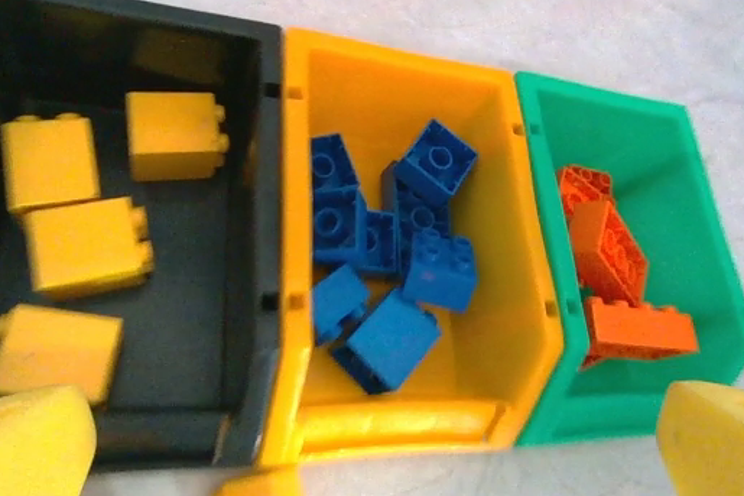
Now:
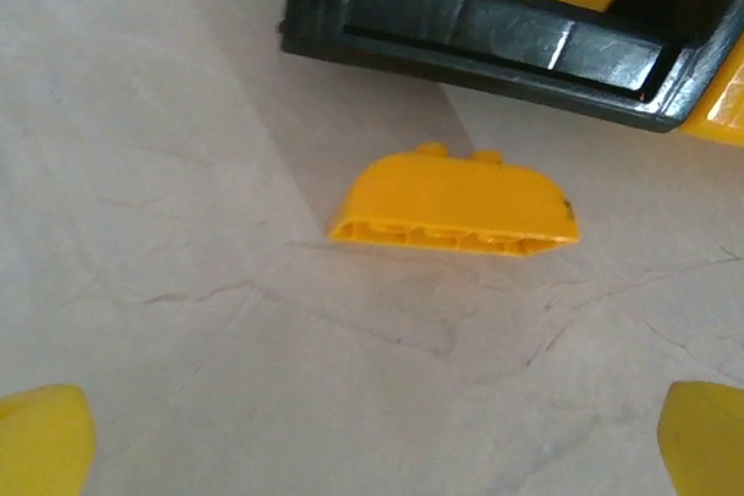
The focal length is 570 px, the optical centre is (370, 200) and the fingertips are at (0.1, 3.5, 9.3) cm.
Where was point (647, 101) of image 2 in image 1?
[213, 458]
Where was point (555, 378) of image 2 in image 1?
out of view
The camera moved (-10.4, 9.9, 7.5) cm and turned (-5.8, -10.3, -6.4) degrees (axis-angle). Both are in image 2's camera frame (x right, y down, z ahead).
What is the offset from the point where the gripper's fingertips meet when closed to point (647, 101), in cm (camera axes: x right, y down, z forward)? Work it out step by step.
Match in image 1: (213, 458)
Lens distortion: small
Without the rotation = (213, 458) rotated by (5.8, 10.3, 6.4) degrees = (300, 372)
Disparity in x = 300 - 647 = -347 px
Pixels from centre = 300 - 370 = -70 px
Depth = (focal length * move right - pixels from centre * move ahead) / disparity = (570 * (-10.4) - (-70) * 7.5) / (-347) = (-5928 - (-525)) / (-347) = -5403 / (-347) = 15.6 cm
Right of the camera = (x - centre x) * depth / focal length = (647 - 370) * 15.6 / 570 = 7.6 cm
Down from the camera = (y - centre y) * depth / focal length = (101 - 200) * 15.6 / 570 = -2.7 cm
Offset = (right, down, depth) - fingertips = (7.6, -2.7, 15.6) - (0.1, 3.5, 9.3) = (7.5, -6.2, 6.3) cm
Between the fingers? no
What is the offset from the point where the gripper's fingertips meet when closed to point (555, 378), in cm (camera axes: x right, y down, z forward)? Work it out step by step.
Match in image 1: out of view, so can't triangulate
Depth ~ 17.2 cm
Right of the camera = (x - centre x) * depth / focal length = (555 - 370) * 17.2 / 570 = 5.6 cm
Down from the camera = (y - centre y) * depth / focal length = (378 - 200) * 17.2 / 570 = 5.4 cm
Offset = (right, down, depth) - fingertips = (5.6, 5.4, 17.2) - (0.1, 3.5, 9.3) = (5.5, 1.9, 7.9) cm
Between the fingers? no
